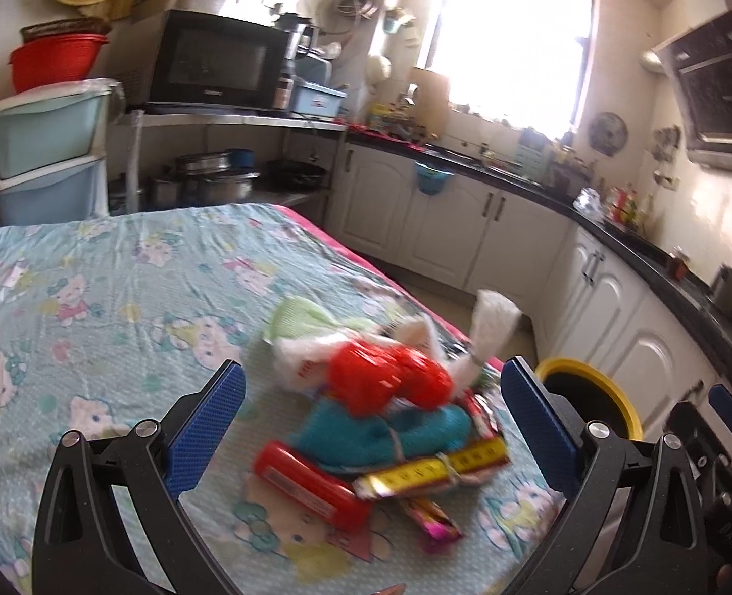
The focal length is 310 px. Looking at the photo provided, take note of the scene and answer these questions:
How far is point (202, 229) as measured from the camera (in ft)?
1.717

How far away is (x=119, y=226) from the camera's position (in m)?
0.452

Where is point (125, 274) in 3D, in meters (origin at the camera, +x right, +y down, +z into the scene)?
(-0.352, -0.028, 0.356)

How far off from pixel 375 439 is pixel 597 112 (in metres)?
2.277

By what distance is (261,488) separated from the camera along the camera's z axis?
198 millimetres

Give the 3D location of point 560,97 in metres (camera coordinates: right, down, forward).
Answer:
(1.315, -1.316, 1.459)

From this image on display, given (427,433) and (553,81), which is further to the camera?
(553,81)

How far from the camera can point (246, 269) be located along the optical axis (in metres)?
0.457

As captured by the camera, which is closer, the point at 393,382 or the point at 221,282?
the point at 393,382

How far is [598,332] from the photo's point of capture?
79.4 centimetres

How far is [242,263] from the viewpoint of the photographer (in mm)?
469

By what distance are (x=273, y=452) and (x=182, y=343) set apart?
0.174 metres

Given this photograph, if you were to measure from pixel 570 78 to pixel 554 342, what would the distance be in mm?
1785

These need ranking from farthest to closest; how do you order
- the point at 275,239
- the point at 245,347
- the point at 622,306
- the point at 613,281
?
the point at 613,281, the point at 622,306, the point at 275,239, the point at 245,347

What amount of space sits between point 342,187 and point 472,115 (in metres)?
1.010

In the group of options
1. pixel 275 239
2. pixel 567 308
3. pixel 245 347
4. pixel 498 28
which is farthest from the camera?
pixel 498 28

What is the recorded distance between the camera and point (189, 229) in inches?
19.98

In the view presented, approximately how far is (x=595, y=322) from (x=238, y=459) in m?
1.069

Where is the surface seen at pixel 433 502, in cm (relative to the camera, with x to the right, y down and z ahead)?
(5.6, 17.4, 21.8)

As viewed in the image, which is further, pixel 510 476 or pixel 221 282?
pixel 221 282

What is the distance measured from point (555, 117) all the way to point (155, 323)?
2298 mm

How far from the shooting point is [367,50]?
4.769 feet

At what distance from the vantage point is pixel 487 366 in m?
0.393
